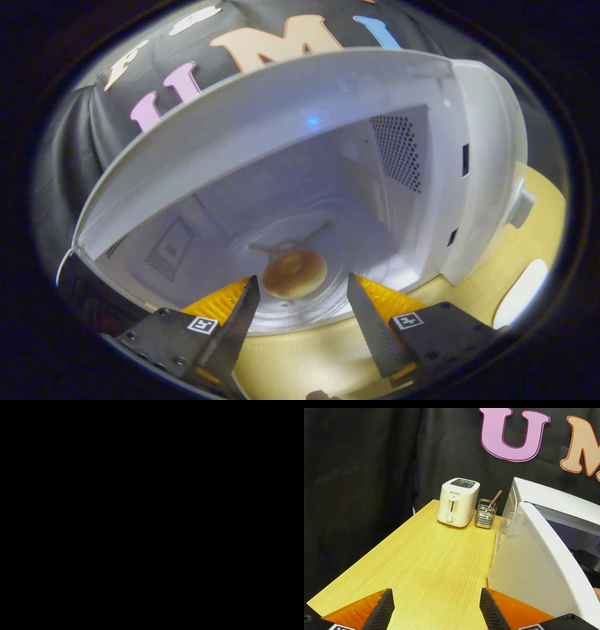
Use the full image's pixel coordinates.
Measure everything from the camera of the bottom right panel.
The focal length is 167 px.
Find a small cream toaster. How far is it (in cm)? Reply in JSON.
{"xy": [458, 502], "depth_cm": 59.3}
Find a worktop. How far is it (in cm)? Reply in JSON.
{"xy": [427, 578], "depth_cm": 39.3}
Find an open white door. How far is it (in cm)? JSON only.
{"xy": [540, 573], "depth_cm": 17.5}
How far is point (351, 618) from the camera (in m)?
0.081
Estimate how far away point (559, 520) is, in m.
0.276
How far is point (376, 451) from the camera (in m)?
0.556
